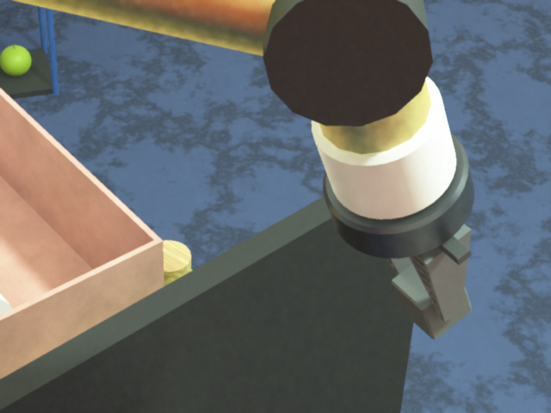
Estimate the distance between the camera and the spot at pixel (31,247). 133 cm.
What is the distance between the camera and the spot at pixel (28,128)? 130 cm.
What's the camera's distance to the spot at pixel (93,212)? 126 cm.
Depth reading at the spot at pixel (241,329)? 92 cm.
Between the spot at pixel (218,180) and the spot at pixel (10,236), which is nearer the lens? The spot at pixel (10,236).
depth of the spot at pixel (90,243) 129 cm.
Measure how far the spot at pixel (28,128) and the spot at pixel (10,236) are from each other. 12 cm.
